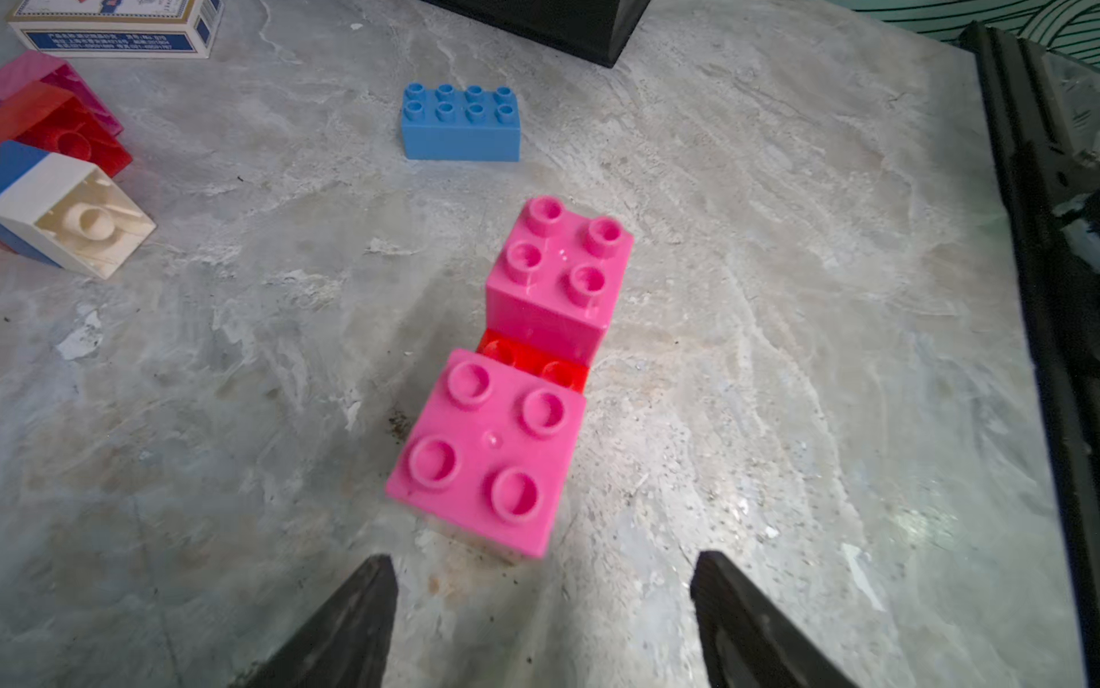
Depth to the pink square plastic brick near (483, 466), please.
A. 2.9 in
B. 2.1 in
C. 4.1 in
A. 2.9 in
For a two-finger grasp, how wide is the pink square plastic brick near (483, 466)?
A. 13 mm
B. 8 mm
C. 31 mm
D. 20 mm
C. 31 mm
